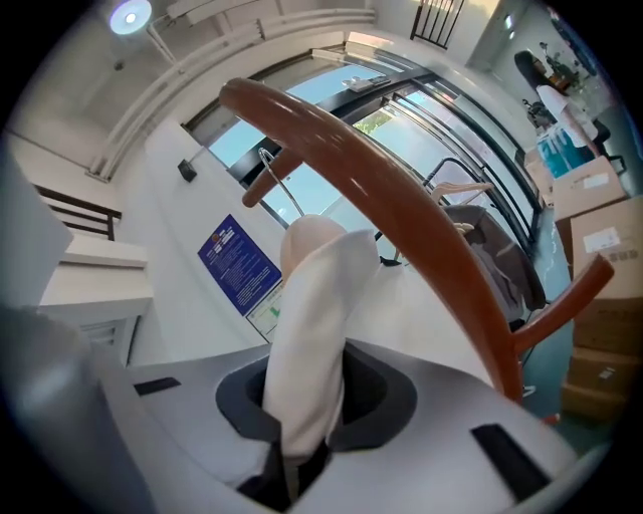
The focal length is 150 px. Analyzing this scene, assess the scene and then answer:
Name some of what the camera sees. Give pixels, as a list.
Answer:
- coat rack [402, 202]

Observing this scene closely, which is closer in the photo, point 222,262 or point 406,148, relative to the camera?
point 222,262

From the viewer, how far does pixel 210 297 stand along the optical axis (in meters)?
0.695

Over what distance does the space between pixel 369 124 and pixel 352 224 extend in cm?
106.0

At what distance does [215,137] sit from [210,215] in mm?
1708

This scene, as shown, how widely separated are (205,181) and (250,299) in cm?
80.5

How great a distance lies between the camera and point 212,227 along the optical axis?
0.723 m

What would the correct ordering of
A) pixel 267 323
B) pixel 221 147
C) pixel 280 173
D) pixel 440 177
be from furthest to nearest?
pixel 221 147 → pixel 440 177 → pixel 267 323 → pixel 280 173

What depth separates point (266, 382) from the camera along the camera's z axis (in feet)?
0.214

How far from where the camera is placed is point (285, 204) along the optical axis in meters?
1.113

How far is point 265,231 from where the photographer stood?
70.4 centimetres

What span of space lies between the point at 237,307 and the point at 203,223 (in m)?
0.521

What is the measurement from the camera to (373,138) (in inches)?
43.14

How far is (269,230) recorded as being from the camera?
0.705 meters

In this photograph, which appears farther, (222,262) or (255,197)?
(222,262)

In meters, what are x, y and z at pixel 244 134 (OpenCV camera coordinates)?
(-0.902, -1.489, 1.369)

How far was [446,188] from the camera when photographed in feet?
1.901

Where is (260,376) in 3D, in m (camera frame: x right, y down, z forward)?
(-0.031, 0.059, 0.063)
